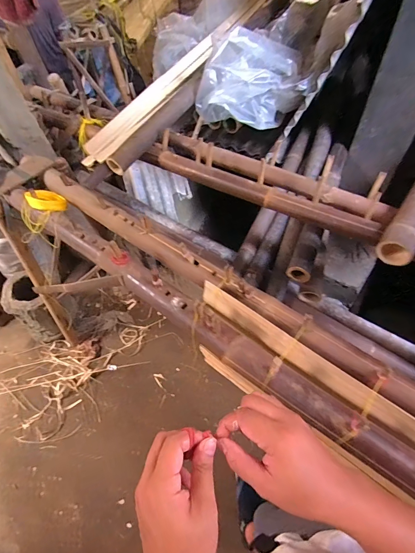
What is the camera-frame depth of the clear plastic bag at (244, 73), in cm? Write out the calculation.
Opposite edges: (199, 84), (308, 84)
Real span parallel to the image plane ≈ 38.7 cm
Span in pixels = 308 − 199 = 109 px
Focal length ≈ 320 px
Distance = focal length × real span ÷ span in pixels = 320 × 38.7 ÷ 109 = 113.6 cm
